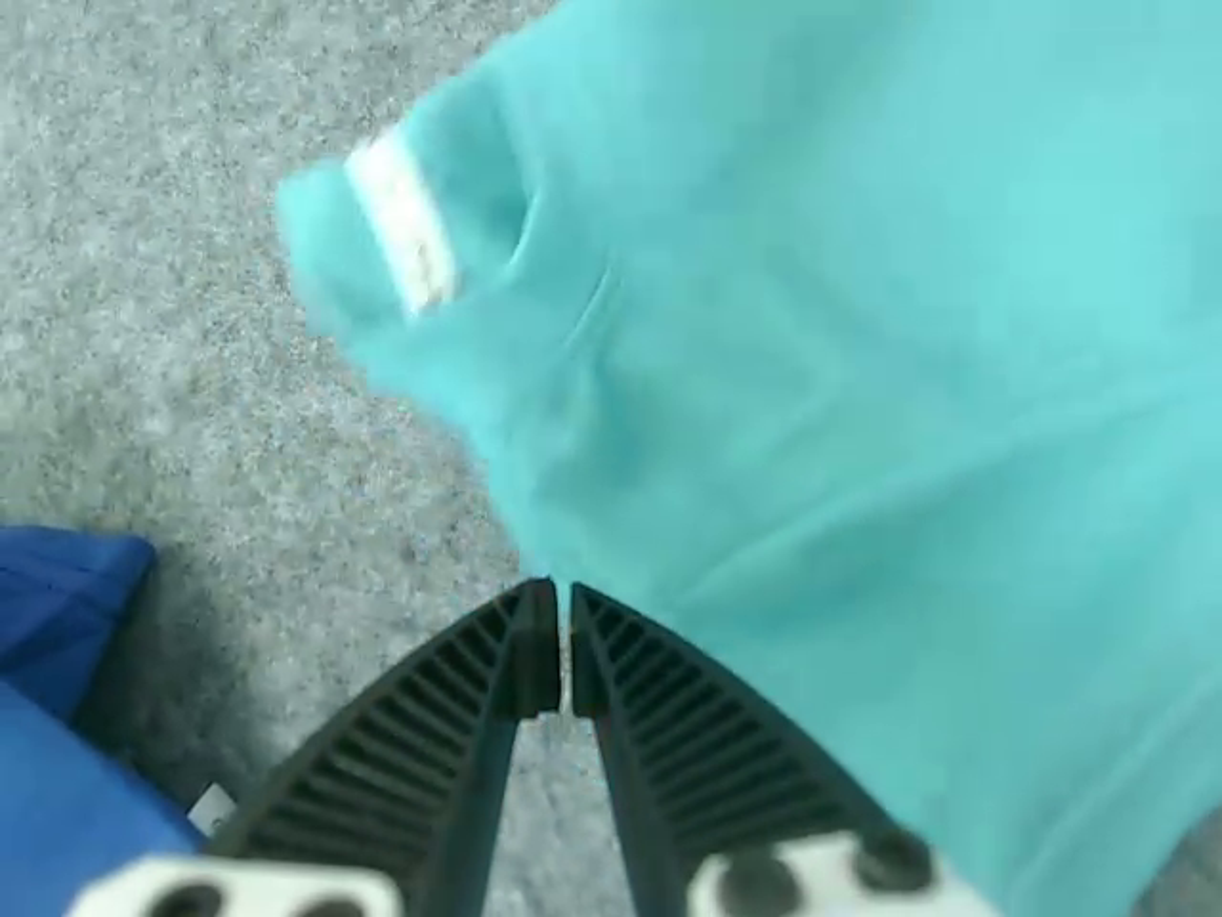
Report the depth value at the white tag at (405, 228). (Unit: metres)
0.18

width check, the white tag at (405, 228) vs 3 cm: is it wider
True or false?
False

